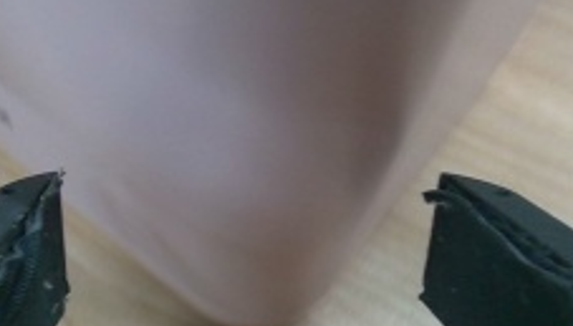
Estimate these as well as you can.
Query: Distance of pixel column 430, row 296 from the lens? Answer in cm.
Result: 10.1 centimeters
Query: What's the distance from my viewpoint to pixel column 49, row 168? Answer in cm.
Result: 14.4 centimeters
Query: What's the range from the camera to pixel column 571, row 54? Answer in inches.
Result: 8.6 inches
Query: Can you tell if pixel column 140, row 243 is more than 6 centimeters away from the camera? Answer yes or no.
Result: yes
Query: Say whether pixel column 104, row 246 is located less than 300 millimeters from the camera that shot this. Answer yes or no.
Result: yes
